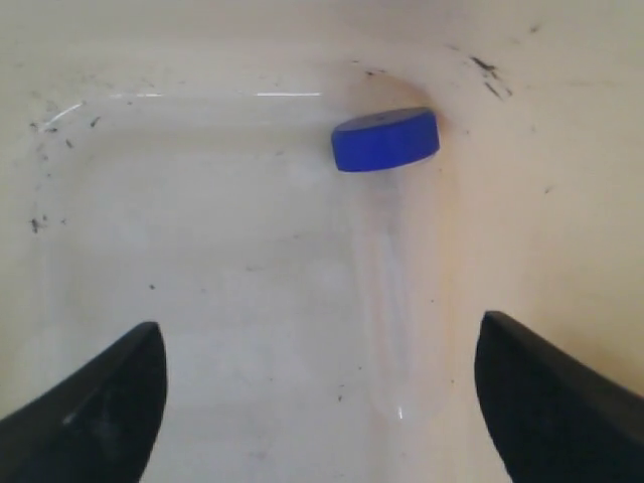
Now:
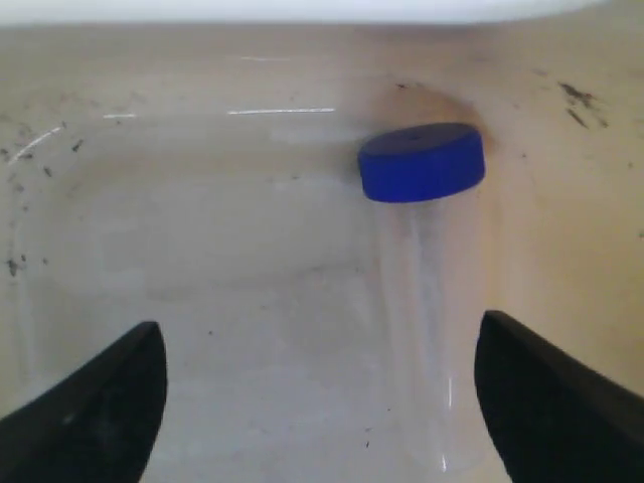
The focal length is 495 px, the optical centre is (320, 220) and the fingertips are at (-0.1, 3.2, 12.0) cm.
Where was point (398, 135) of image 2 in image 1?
[368, 117]
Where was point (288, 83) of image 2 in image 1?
[275, 68]
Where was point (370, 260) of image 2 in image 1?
[343, 227]
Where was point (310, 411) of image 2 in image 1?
[290, 366]
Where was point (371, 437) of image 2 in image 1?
[344, 391]
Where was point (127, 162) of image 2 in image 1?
[136, 136]
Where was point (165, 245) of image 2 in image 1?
[167, 212]
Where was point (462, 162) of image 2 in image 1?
[418, 136]
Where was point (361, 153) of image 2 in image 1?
[334, 131]
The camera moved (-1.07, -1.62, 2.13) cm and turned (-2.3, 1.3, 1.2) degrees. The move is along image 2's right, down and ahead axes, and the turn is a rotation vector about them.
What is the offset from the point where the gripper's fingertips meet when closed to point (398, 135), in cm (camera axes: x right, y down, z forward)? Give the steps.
Same point in image 1: (368, 117)
Lens distortion: small
With the camera's turn undone = (368, 117) rotated by (2.3, -1.3, -1.2) degrees = (355, 95)
Shift in x = 355 - 398 = -43 px
Pixels from centre = 355 - 320 = 35 px
Depth = (focal length * move right - pixels from centre * move ahead) / shift = (495 * (-1.07) - 35 * 2.13) / (-43) = (-529.65 - 74.55) / (-43) = -604.2 / (-43) = 14.1 cm
Right of the camera = (x - centre x) * depth / focal length = (398 - 320) * 14.1 / 495 = 2.2 cm
Down from the camera = (y - centre y) * depth / focal length = (135 - 220) * 14.1 / 495 = -2.4 cm
From the fingertips = (right, down, depth) - fingertips = (2.2, -2.4, 14.1) - (-0.1, 3.2, 12.0) = (2.3, -5.6, 2.1) cm
Would closing now pinch that exact spot? no
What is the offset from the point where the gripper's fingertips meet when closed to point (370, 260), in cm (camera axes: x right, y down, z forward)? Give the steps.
Same point in image 1: (343, 227)
Lens distortion: small
With the camera's turn undone = (343, 227) rotated by (2.3, -1.3, -1.2) degrees = (332, 207)
Shift in y = 207 - 260 = -53 px
Pixels from centre = 207 - 220 = -13 px
Depth = (focal length * move down - pixels from centre * move ahead) / shift = (495 * (-1.62) - (-13) * 2.13) / (-53) = (-801.9 - (-27.69)) / (-53) = -774.21 / (-53) = 14.6 cm
Right of the camera = (x - centre x) * depth / focal length = (370 - 320) * 14.6 / 495 = 1.5 cm
Down from the camera = (y - centre y) * depth / focal length = (260 - 220) * 14.6 / 495 = 1.2 cm
From the fingertips = (right, down, depth) - fingertips = (1.5, 1.2, 14.6) - (-0.1, 3.2, 12.0) = (1.6, -2.0, 2.6) cm
Would closing now pinch that exact spot? no
